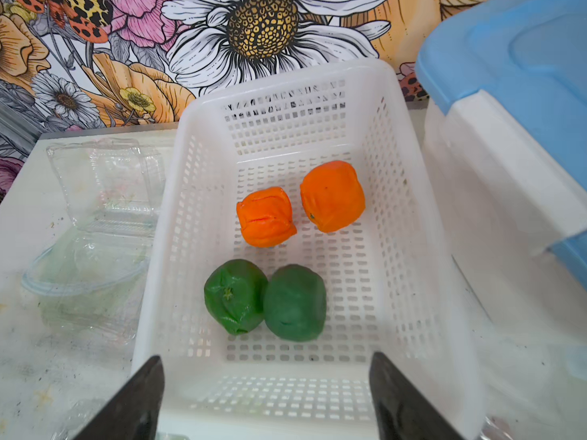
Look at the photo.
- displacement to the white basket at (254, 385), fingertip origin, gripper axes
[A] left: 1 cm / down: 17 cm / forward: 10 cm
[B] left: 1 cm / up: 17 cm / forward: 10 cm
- A
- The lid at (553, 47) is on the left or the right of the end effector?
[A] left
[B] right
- B
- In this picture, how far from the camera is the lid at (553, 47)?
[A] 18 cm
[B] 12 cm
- A
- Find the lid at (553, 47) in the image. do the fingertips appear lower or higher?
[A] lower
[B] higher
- A
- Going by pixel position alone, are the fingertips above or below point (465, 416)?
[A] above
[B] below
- A
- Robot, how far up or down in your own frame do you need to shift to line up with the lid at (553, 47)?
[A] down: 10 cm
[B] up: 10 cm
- B
